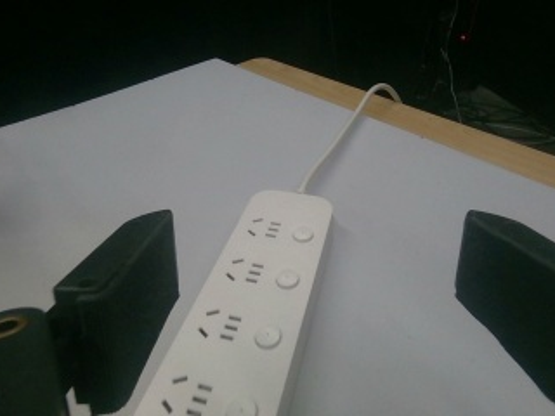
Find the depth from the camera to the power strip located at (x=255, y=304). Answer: 9.0 in.
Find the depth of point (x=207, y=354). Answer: 8.0 in.
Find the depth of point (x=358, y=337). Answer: 9.6 in.
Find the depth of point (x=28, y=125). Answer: 19.3 in.
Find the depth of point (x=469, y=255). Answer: 3.7 in.
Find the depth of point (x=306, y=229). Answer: 10.8 in.
